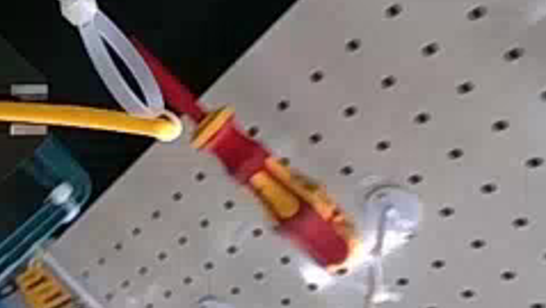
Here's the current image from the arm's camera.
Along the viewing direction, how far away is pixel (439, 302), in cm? 37 centimetres.
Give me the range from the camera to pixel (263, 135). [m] Looks like 0.34 metres.
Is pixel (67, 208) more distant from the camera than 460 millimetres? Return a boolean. false
